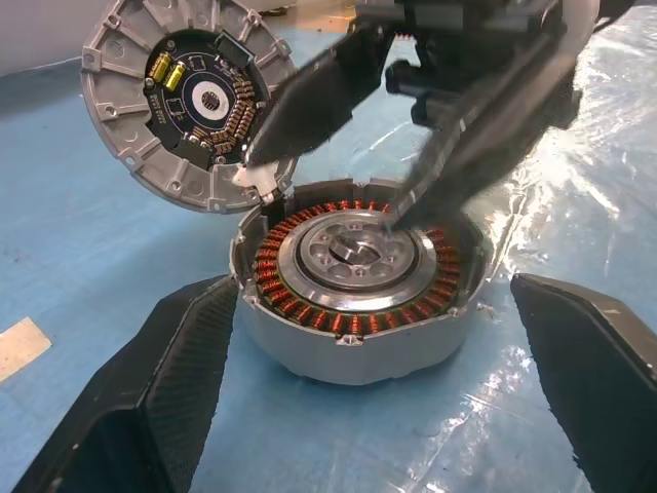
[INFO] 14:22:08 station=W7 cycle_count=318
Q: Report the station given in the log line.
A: The station is W7.
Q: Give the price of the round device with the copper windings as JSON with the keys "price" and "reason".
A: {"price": null, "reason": "The photo can't show what it costs."}
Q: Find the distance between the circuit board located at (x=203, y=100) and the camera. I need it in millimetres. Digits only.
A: 158
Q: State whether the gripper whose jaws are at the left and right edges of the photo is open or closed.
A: It is open.
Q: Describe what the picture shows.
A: An opened, motor-like device with a ring of copper windings sits on a blue surface covered partly in clear plastic, while a black gripper holds up a round grey cover with a circuit board inside it and another gripper's dark jaws frame the view.
